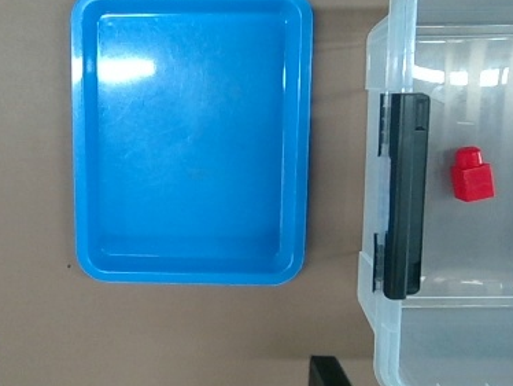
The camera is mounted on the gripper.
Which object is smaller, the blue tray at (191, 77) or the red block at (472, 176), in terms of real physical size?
The red block

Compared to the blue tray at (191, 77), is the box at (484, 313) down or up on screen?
Down

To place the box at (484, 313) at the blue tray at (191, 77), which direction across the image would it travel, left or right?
Left

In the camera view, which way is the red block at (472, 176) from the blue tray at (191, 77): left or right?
Right

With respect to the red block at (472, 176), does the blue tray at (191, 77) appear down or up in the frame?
Up

